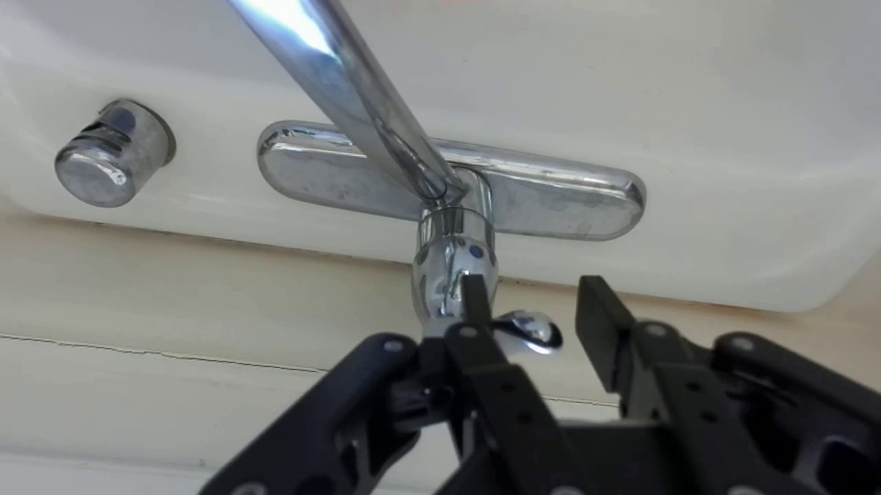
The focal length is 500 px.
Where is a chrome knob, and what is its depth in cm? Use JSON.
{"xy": [108, 160], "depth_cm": 28.0}
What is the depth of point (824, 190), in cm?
35.0
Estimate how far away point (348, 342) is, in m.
0.375
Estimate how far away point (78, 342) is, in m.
0.344
